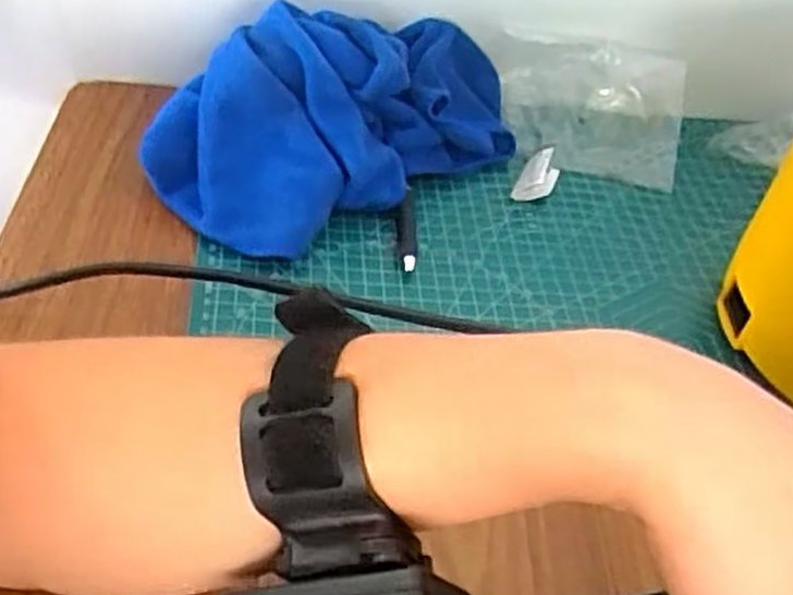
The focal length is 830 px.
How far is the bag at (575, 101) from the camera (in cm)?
55.4
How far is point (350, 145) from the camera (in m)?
0.459
